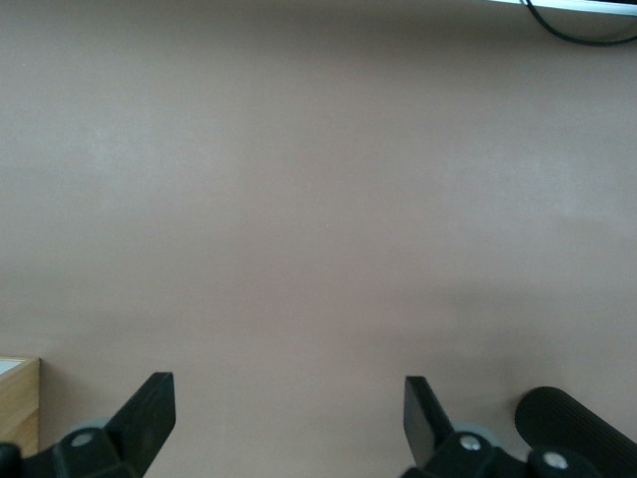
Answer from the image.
Distance from point (50,84) to point (601,199)? Tell me briefly. Answer: The actual distance between point (601,199) and point (50,84) is close to 78.8 cm.
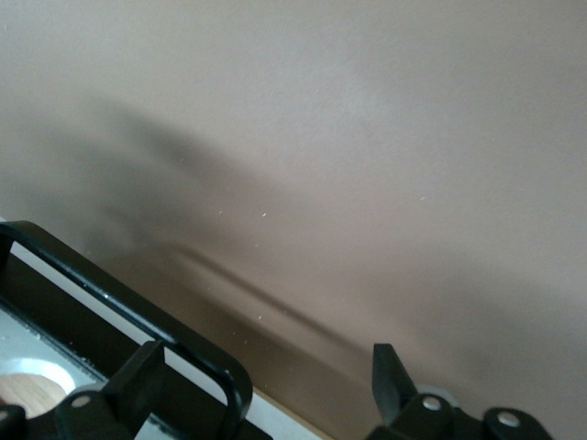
Distance from point (255,223) to point (557,423)? Tell me briefly. Answer: The actual distance between point (557,423) and point (255,223) is close to 26.6 cm.
